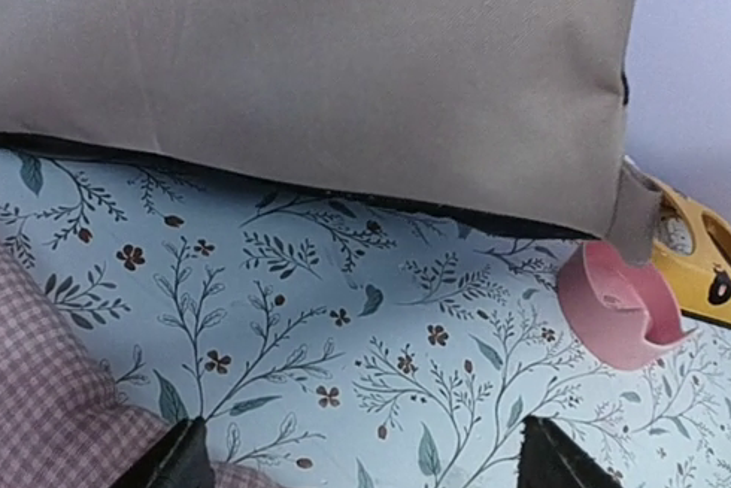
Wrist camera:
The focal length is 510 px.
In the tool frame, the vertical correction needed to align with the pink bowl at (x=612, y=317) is 15.2cm down.
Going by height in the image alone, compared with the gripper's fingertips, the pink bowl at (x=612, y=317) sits higher.
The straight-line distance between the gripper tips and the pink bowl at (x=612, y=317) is 32.3cm.
